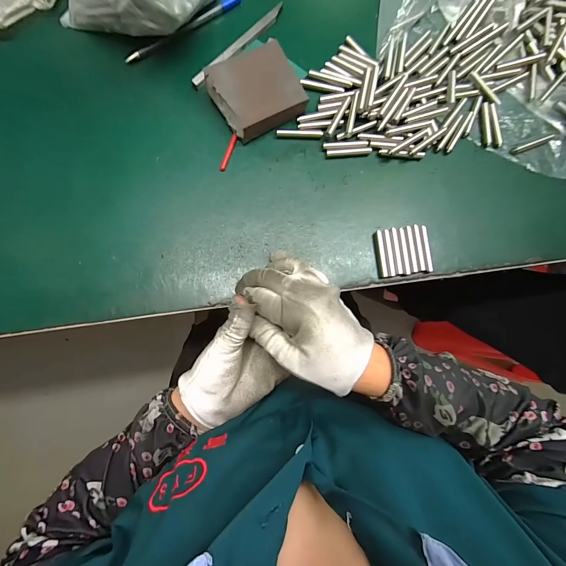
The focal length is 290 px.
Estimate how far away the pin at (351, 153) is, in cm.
30.2
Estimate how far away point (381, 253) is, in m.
0.288
